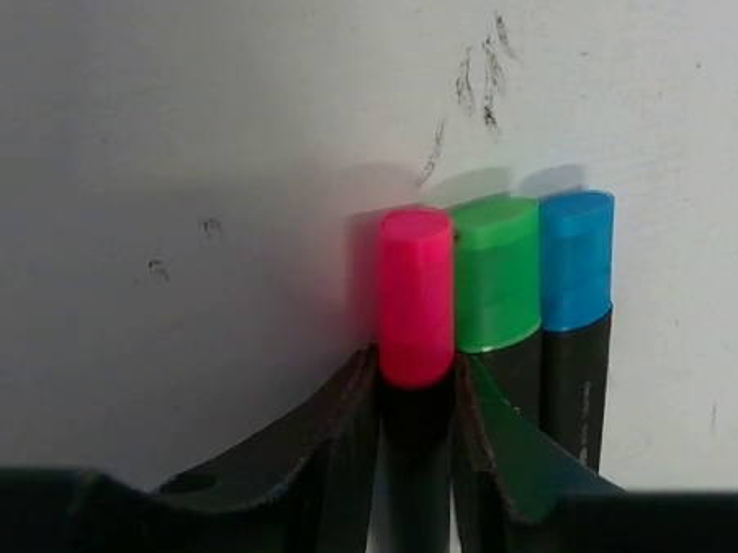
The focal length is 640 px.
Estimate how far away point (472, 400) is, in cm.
11.9
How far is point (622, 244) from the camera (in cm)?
19.9
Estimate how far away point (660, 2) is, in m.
0.179
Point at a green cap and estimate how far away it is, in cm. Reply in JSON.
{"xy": [498, 229], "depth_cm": 14.5}
